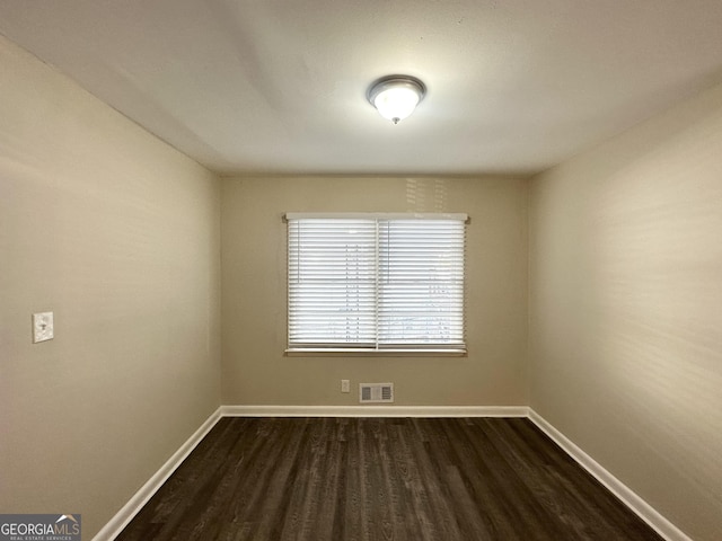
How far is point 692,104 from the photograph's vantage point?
1.71m

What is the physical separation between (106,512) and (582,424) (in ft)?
10.2

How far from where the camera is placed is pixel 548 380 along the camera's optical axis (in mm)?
2984

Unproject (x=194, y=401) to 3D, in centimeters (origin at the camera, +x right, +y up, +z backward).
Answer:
(-138, -109, -279)

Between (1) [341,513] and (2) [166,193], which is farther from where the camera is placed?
(2) [166,193]

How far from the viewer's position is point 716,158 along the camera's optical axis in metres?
1.59

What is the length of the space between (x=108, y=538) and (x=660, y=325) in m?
3.22

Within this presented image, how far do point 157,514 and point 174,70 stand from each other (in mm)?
2413

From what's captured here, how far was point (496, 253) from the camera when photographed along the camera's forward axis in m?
3.32

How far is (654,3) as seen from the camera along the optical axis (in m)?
1.09

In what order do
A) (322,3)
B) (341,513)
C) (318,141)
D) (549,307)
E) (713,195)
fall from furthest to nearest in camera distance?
(549,307) > (318,141) > (341,513) > (713,195) > (322,3)

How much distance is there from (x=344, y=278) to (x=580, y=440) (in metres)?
2.30

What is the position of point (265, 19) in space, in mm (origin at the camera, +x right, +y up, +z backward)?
(-333, 877, -1176)

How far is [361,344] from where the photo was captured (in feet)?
10.9

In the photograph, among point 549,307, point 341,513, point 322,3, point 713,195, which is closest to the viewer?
point 322,3

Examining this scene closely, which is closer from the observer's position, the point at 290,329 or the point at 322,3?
the point at 322,3

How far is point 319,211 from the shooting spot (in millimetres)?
3279

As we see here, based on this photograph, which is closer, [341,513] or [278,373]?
[341,513]

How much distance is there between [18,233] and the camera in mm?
1340

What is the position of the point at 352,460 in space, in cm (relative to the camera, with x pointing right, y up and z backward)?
(-6, -144, -254)

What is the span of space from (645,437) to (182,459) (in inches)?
122

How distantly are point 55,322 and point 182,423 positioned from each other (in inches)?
56.8

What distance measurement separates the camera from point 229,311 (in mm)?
3316
